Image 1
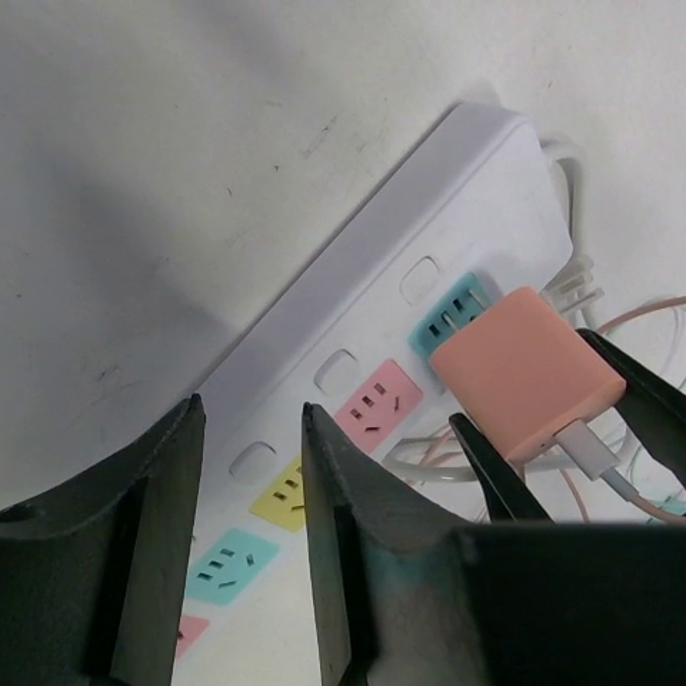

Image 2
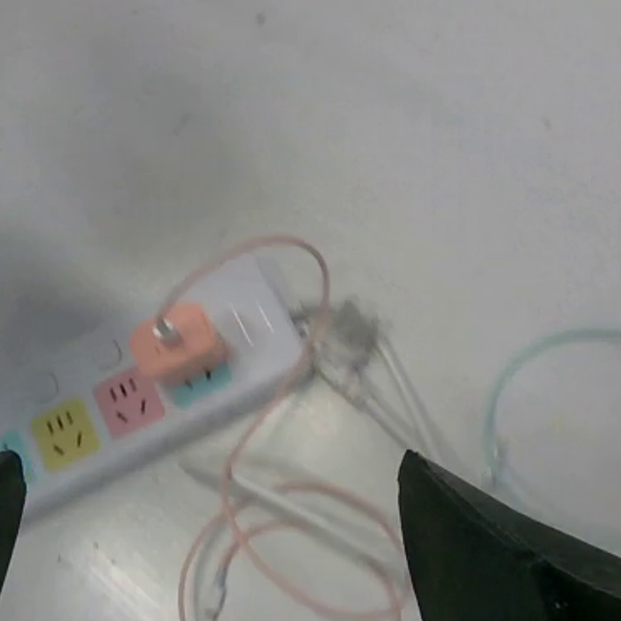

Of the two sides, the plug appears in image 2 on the left.
